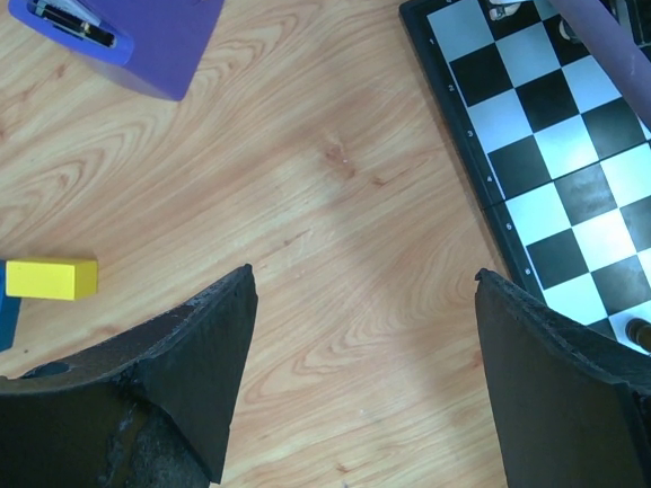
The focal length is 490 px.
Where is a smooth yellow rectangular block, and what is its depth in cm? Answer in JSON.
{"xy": [40, 278], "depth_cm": 33.1}
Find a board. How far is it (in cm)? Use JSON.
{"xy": [588, 197], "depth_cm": 31.0}
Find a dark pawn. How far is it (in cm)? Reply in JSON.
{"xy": [644, 335], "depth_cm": 29.6}
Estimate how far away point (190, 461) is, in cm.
9.4
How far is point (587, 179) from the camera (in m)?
0.310
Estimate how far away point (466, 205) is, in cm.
33.3
